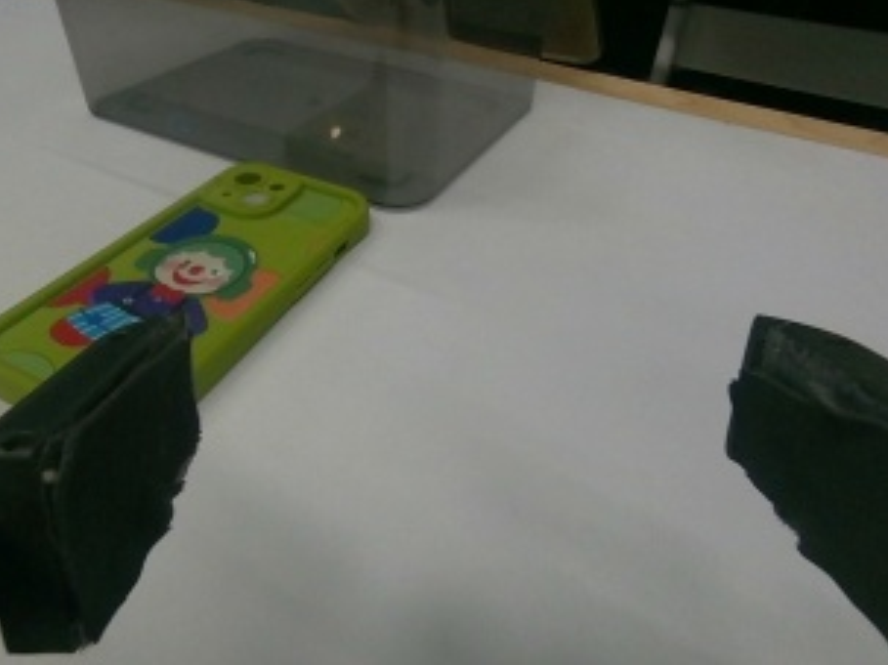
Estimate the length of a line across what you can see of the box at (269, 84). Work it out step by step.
Physical span ≈ 24.9 cm
Edges: (83, 84), (531, 84)
Span in the image = 531 - 83 = 448 px
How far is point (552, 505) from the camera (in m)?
0.178
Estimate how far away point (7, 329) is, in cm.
21.1
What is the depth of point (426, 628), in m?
0.151
